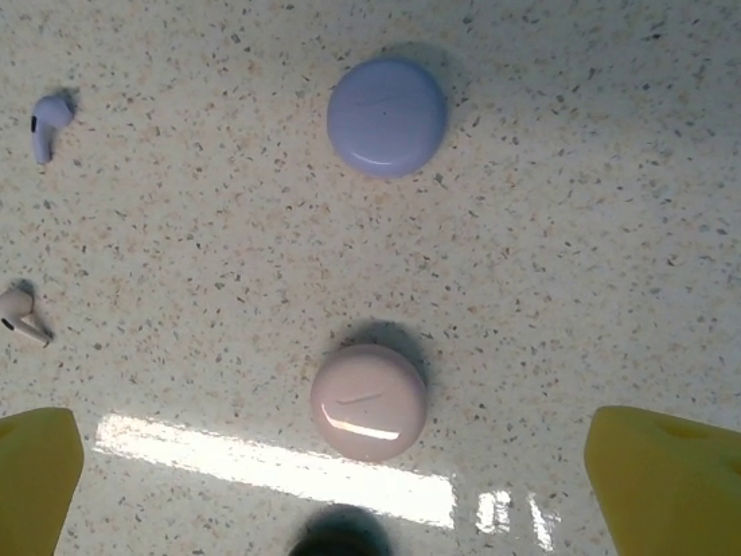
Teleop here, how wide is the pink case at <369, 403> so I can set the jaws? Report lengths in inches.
Probably around 2 inches.
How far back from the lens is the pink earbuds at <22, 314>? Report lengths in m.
The pink earbuds at <22, 314> sits about 0.26 metres away.
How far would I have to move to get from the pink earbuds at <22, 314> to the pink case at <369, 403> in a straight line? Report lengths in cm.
They're about 18 centimetres apart.
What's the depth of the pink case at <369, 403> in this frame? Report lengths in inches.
It's 8 inches away.
